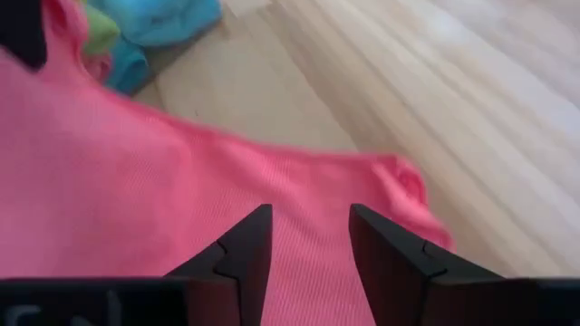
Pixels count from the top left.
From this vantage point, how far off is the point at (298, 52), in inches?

10.0in

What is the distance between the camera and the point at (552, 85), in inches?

8.2in

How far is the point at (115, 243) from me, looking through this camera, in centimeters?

16.2cm

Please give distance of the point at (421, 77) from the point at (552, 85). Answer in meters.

0.088m

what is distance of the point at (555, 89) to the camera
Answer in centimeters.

20.7cm

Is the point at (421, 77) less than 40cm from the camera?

yes

